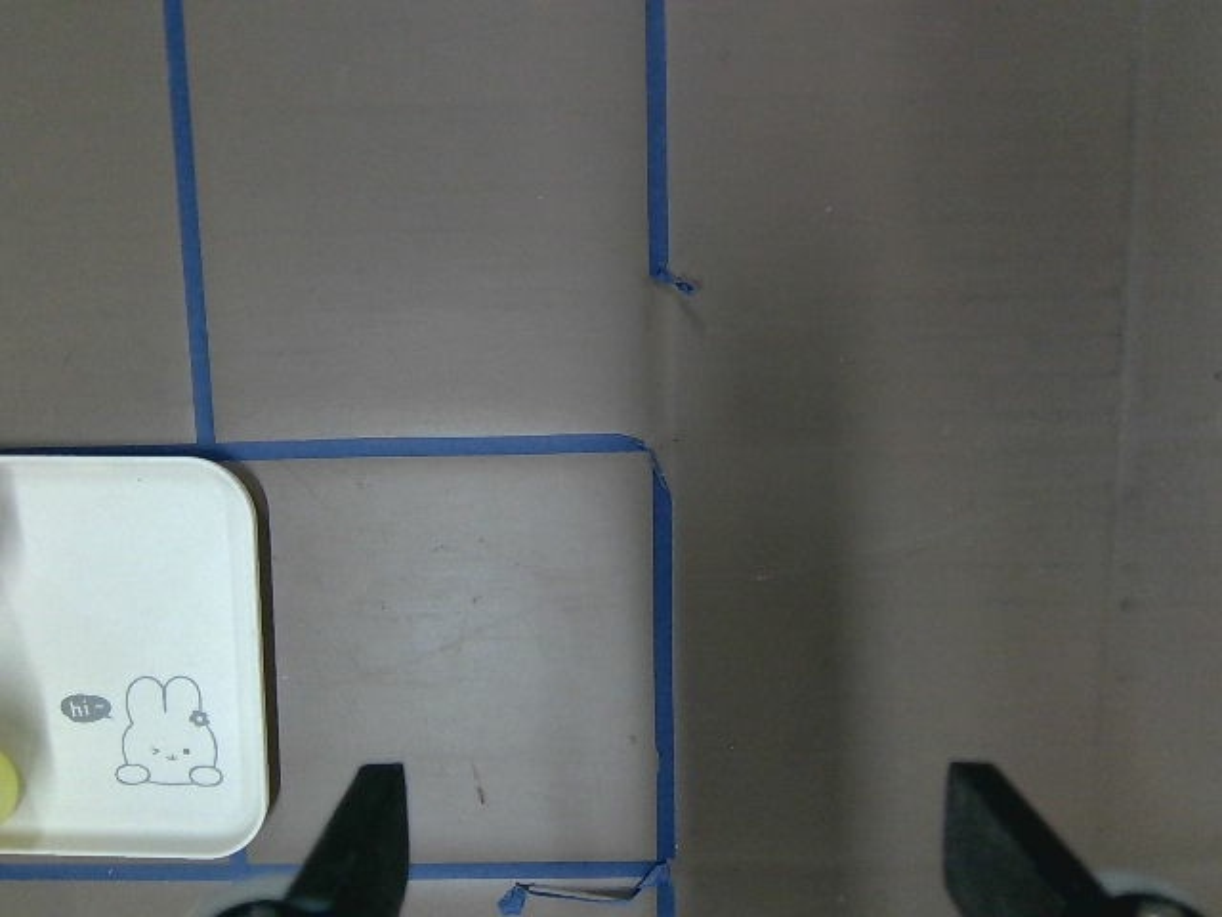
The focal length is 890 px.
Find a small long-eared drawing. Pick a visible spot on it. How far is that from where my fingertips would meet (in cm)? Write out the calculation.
Where the fingertips would meet: pixel (684, 780), depth ≈ 16.0 cm
Small long-eared drawing: pixel (167, 736), depth ≈ 48.5 cm
Ahead = object depth − fingertip depth = 48.5 − 16.0 = 32.5 cm
Right of the fingertips ≈ -25.9 cm
Down from the fingertips ≈ 9.3 cm
Straight-line distance = √(ahead² + right² + down²) = √(32.5² + (-25.9)² + 9.3²) = 42.6 cm
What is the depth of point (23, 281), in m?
0.458
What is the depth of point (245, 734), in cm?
48.4
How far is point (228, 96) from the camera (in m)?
0.445
